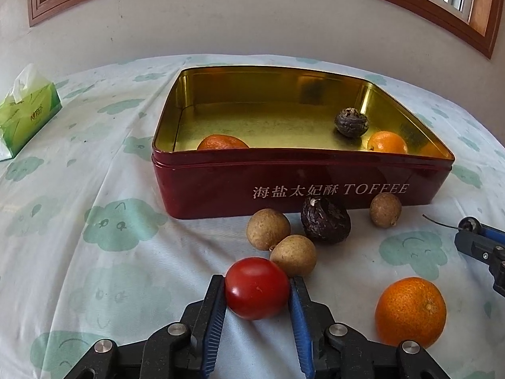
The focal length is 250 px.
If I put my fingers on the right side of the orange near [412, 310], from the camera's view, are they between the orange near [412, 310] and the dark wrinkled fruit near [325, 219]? No.
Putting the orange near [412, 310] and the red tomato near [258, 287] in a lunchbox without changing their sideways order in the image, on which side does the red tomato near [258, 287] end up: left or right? Left.
